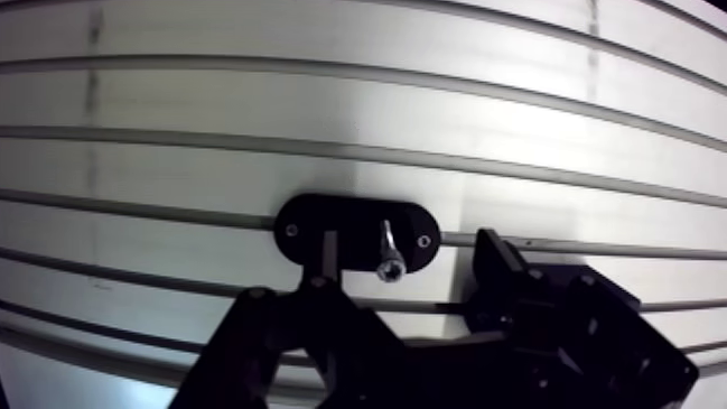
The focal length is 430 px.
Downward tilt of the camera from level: 78°
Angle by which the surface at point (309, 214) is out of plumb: 81°
